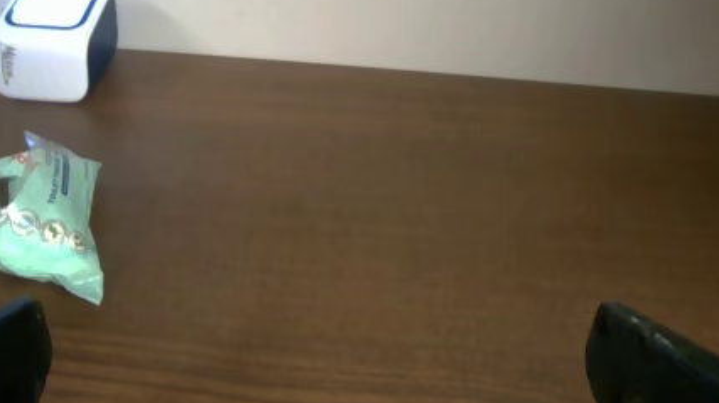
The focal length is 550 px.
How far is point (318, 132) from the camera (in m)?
0.49
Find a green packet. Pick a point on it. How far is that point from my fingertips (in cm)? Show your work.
Where the fingertips would meet: at (314, 328), depth: about 9.5 cm
Green packet: at (34, 245), depth: about 29.7 cm
Ahead = object depth - fingertip depth = 29.7 - 9.5 = 20.2 cm
Right of the fingertips: about -15.3 cm
Down from the fingertips: about 2.9 cm
Straight-line distance = sqrt(ahead^2 + right^2 + down^2) = sqrt(20.2^2 + (-15.3)^2 + 2.9^2) = 25.5 cm
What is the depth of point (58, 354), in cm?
27.7
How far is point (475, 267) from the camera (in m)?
0.35
